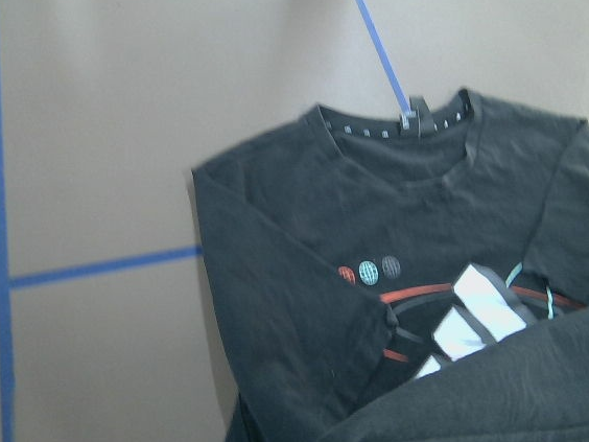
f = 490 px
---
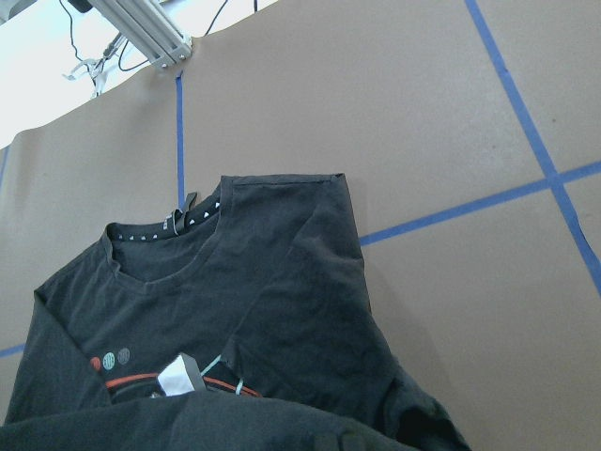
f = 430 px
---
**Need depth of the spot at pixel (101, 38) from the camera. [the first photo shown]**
about 0.494m

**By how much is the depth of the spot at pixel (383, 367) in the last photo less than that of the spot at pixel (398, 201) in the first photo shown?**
0.099m

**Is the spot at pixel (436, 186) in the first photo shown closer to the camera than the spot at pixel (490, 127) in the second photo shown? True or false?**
false

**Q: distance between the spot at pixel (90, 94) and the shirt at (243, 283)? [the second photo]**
about 0.709m

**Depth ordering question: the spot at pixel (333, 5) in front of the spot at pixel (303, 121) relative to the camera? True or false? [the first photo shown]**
false

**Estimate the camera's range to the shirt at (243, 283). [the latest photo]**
about 0.469m

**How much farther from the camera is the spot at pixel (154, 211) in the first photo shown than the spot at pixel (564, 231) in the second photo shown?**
0.067m

